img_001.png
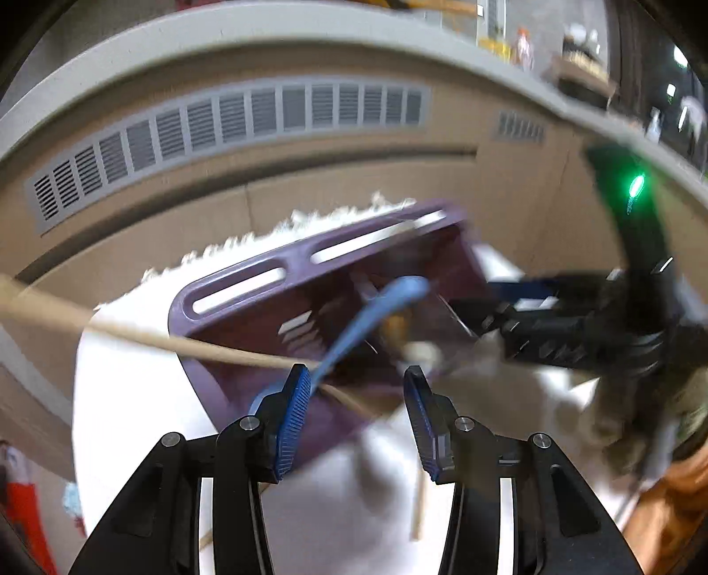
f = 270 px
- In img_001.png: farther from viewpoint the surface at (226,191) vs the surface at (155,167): surface at (226,191)
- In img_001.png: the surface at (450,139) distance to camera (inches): 15.6
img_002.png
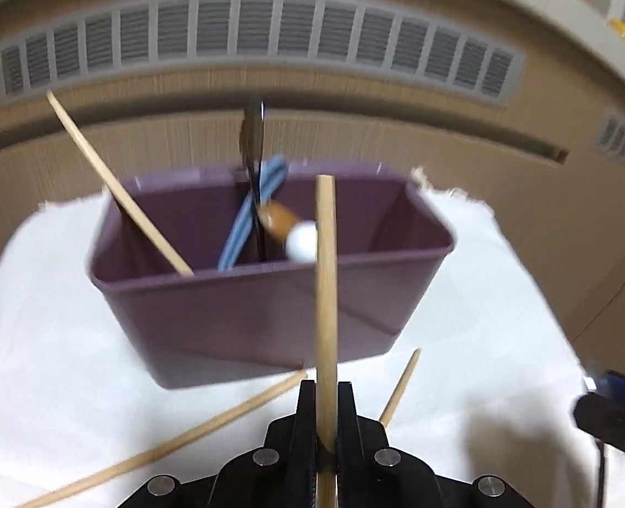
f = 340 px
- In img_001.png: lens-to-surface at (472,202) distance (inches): 20.8
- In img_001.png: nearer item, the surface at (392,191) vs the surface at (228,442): surface at (228,442)
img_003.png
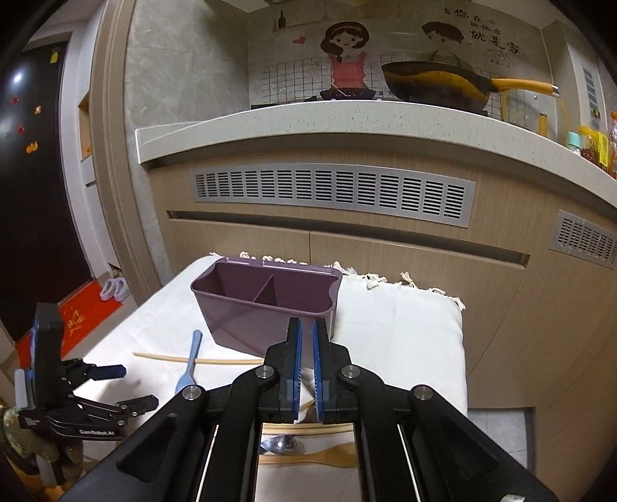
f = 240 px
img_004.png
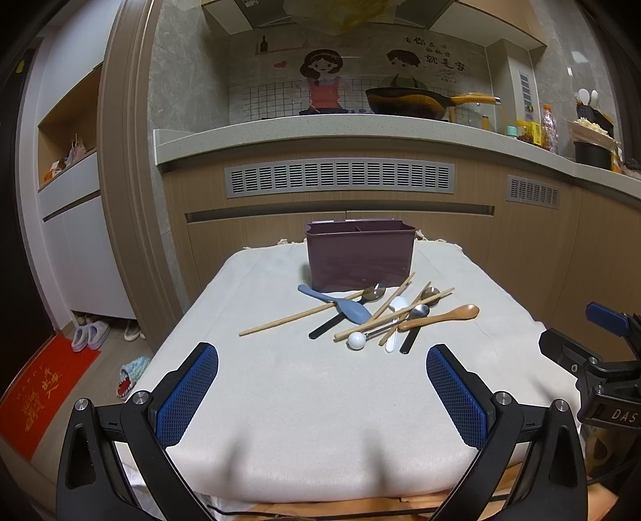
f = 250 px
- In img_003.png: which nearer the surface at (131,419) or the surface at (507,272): surface at (131,419)
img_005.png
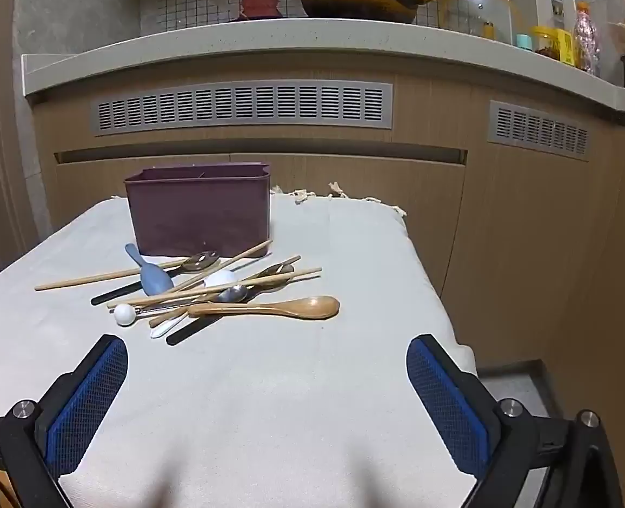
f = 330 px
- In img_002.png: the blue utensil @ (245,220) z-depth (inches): 7.6
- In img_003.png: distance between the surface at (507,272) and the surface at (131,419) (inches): 25.5
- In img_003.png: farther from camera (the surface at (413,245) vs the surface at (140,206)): surface at (140,206)
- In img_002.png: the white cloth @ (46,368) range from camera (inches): 7.3
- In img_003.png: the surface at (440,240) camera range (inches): 14.6
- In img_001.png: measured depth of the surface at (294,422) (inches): 3.5
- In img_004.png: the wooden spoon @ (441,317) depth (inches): 12.9
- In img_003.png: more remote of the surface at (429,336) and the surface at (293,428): surface at (429,336)
